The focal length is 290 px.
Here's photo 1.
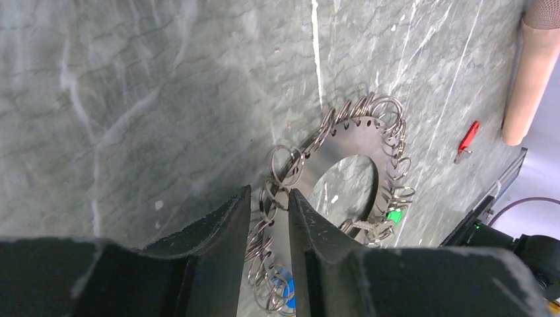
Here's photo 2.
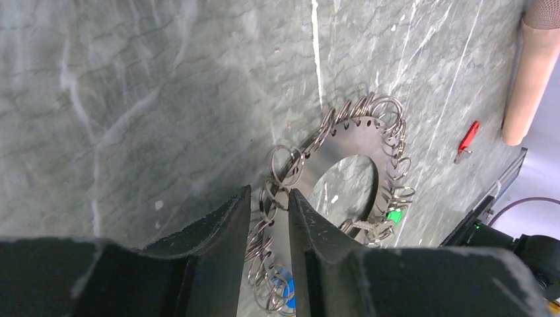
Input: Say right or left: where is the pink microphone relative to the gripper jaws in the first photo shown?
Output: right
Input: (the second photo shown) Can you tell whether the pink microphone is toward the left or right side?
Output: right
